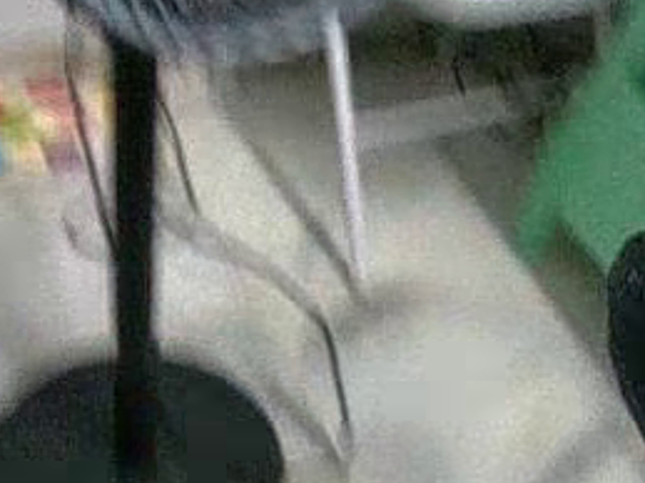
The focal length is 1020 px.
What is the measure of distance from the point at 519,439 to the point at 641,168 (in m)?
0.304

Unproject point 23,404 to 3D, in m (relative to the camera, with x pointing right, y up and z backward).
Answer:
(-0.281, -0.153, -0.939)

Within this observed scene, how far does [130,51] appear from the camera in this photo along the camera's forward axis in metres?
0.636

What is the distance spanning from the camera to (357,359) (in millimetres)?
1070

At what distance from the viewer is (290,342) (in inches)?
42.20

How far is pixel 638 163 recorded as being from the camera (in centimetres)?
107.1

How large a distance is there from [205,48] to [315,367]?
585 mm

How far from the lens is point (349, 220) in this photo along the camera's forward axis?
1125 mm

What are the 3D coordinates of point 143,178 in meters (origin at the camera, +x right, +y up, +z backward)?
(-0.128, 0.045, -0.708)

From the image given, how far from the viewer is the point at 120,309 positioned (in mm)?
780

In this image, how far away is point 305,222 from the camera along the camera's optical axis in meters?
1.211

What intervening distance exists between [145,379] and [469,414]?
366 millimetres

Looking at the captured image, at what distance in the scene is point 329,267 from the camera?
1165 mm

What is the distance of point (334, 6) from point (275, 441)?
0.527 m

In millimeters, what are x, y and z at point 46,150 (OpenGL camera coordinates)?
(-344, 112, -1227)

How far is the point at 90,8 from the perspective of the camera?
1.561ft
